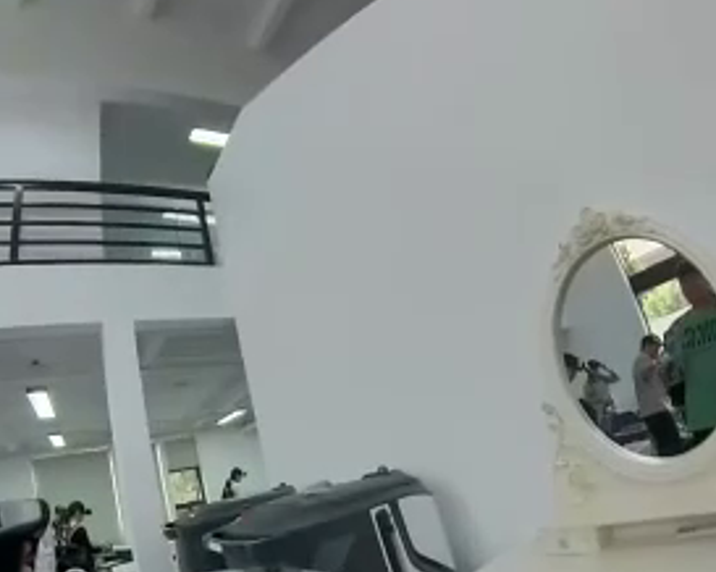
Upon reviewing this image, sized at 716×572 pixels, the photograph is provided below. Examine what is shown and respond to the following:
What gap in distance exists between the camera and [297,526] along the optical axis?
0.920m

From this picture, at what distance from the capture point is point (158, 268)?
2.693 m

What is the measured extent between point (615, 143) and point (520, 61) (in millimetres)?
426

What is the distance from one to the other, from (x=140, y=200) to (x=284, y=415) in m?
2.309

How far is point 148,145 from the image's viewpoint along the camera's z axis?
406.6 centimetres

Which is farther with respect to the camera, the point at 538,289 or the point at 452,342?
the point at 452,342

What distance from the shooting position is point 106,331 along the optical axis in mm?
2226

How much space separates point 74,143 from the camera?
309.1 centimetres

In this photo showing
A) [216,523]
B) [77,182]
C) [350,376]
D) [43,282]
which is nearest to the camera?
[216,523]

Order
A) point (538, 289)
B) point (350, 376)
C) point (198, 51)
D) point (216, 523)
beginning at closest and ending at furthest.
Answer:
point (538, 289)
point (216, 523)
point (350, 376)
point (198, 51)

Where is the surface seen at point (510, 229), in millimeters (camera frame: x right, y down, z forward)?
(475, -184, 1271)

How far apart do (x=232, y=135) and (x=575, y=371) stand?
282.6 centimetres

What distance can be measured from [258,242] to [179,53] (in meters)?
3.170

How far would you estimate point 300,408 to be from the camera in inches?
82.75

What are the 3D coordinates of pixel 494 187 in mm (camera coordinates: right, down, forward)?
(443, -324, 1322)

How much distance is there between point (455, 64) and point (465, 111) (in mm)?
206

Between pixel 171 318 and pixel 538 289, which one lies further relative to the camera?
pixel 171 318

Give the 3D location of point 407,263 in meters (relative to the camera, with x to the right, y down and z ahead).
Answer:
(0.194, -0.088, 1.592)

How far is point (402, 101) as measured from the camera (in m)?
1.649

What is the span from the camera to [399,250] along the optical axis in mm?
1630

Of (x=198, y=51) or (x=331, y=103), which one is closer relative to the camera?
(x=331, y=103)

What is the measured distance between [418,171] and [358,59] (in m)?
0.746

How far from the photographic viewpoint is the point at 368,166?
5.877 feet
